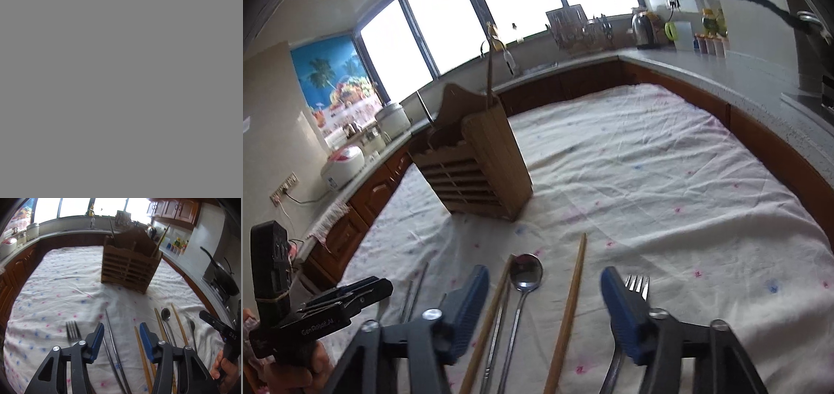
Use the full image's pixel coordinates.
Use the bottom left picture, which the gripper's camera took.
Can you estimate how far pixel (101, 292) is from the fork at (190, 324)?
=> 11.4 in
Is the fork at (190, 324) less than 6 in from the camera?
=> No
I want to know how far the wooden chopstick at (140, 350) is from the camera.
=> 6.4 in
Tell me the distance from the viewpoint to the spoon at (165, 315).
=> 8.9 in
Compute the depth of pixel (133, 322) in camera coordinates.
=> 8.0 in
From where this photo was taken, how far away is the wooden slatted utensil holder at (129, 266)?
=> 9.0 in
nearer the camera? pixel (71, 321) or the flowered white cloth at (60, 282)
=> Pixel (71, 321)
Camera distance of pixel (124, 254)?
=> 8.2 in
